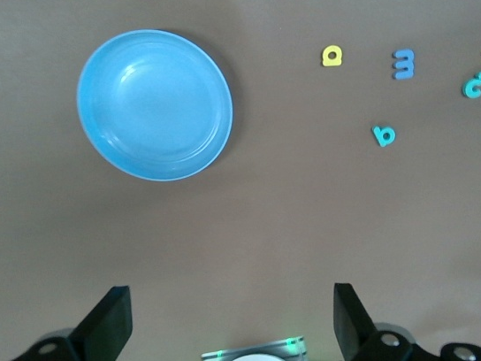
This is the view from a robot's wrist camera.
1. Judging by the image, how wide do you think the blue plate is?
~0.196 m
